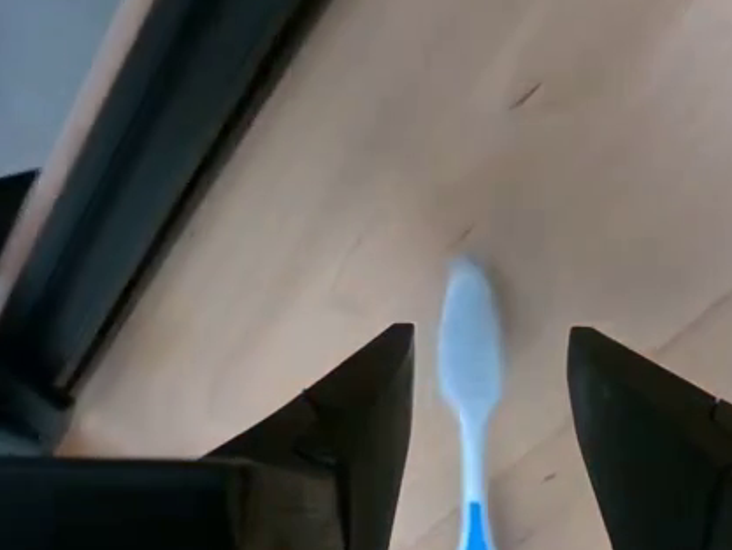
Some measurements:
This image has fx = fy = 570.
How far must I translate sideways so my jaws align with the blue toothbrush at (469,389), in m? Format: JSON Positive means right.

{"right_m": -0.003}

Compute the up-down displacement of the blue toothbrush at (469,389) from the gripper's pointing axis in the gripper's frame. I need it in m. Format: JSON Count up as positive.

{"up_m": -0.018}

